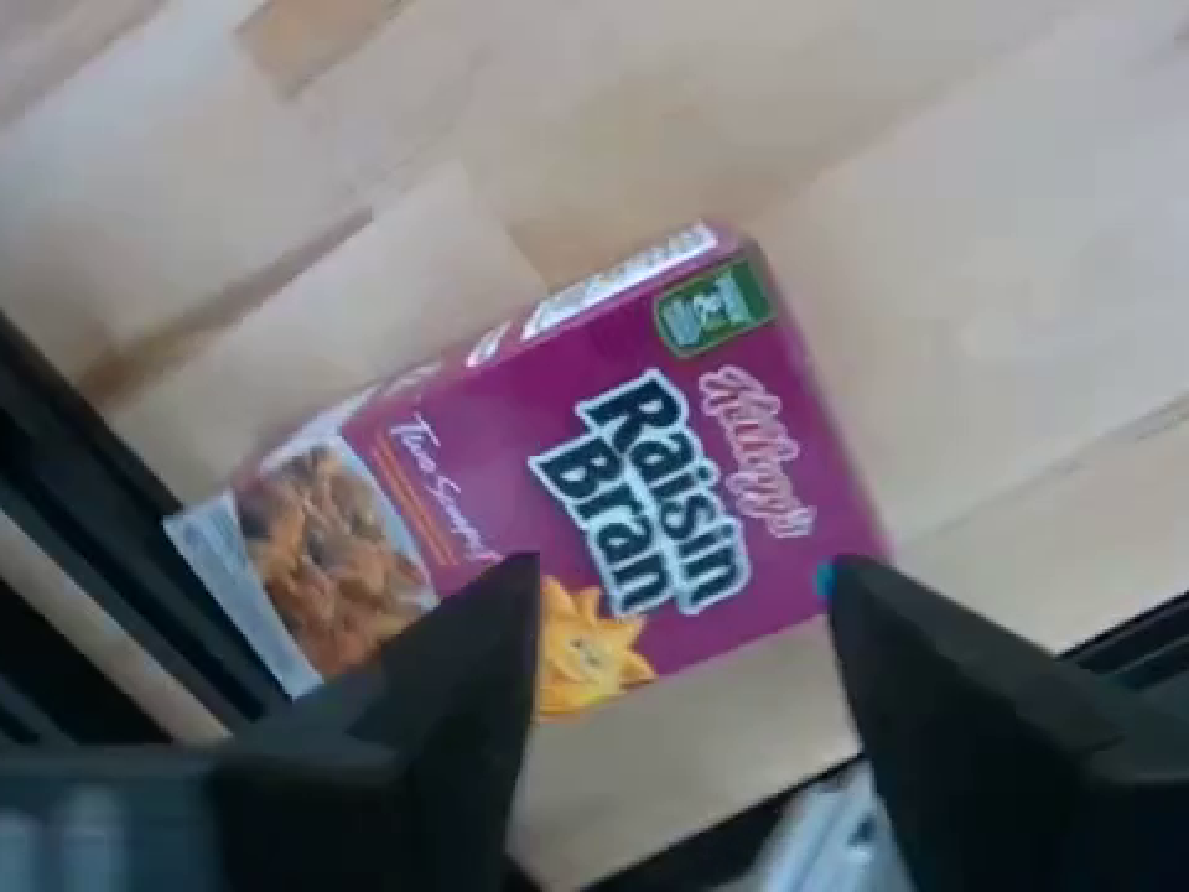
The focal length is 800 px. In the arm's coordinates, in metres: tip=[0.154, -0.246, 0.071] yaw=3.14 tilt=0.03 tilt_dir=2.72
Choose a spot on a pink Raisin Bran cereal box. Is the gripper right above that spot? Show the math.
Pink Raisin Bran cereal box: at (546, 506)
Where the gripper would land: (672, 471)
Offset right in the image ~ -0.024 m
Offset up in the image ~ -0.007 m
Image right, in the arm's axes = (cos(yaw), sin(yaw)) = (cos(3.14), sin(3.14)) = (-1.000, 0.002)
Image up, in the arm's axes = (-sin(yaw), cos(yaw)) = (-0.002, -1.000)
Move = offset right * image right + offset up * image up = -0.024 * (-1.000, 0.002) + (-0.007) * (-0.002, -1.000) = (0.024, 0.007) m
New position = tip + move = (0.154, -0.246) + (0.024, 0.007) = (0.178, -0.239) m
Distance to move = sqrt(0.024**2 + 0.007**2) = 0.025 m
Lined up (within 0.02 m)? 0.025 >= 0.02, so no
